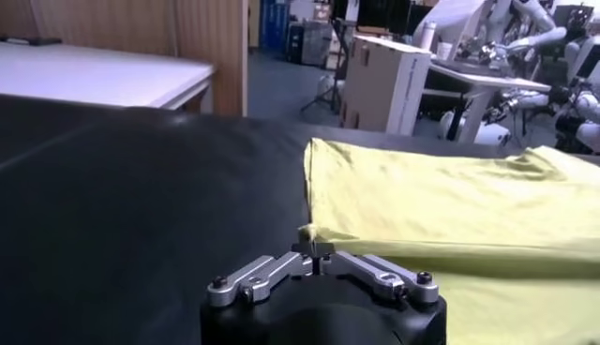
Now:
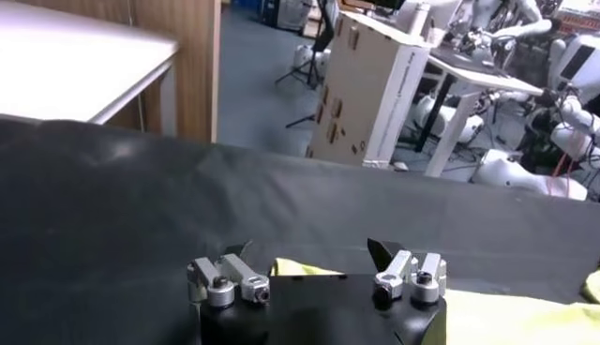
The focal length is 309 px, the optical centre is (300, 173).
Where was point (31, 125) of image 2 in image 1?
[117, 109]
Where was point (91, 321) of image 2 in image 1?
[170, 187]
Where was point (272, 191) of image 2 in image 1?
[285, 141]
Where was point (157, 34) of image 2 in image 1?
[197, 61]
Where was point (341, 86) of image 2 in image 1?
[358, 100]
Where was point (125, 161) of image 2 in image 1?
[182, 130]
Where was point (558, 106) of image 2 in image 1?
[572, 102]
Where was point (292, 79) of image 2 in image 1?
[316, 106]
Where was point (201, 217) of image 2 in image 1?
[234, 151]
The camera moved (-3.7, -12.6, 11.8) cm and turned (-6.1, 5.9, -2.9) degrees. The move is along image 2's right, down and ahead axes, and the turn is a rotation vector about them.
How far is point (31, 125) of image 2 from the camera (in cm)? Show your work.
Same point in image 1: (117, 109)
Lens distortion: small
Without the rotation = (117, 109) rotated by (6.1, -5.9, 2.9) degrees = (69, 57)
Disparity in y = 57 - 125 = -68 px
Pixels from centre = 57 - 173 = -116 px
Depth = (focal length × move down - pixels from centre × move ahead) / disparity = (309 × (-12.6) - (-116) × 11.8) / (-68) = (-3893.4 - (-1368.8)) / (-68) = -2524.6 / (-68) = 37.1 cm
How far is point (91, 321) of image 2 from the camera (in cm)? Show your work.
Same point in image 1: (170, 187)
Lens distortion: small
Without the rotation = (170, 187) rotated by (6.1, -5.9, 2.9) degrees = (131, 146)
Disparity in y = 146 - 321 = -175 px
Pixels from centre = 146 - 173 = -27 px
Depth = (focal length × move down - pixels from centre × move ahead) / disparity = (309 × (-12.6) - (-27) × 11.8) / (-175) = (-3893.4 - (-318.6)) / (-175) = -3574.8 / (-175) = 20.4 cm
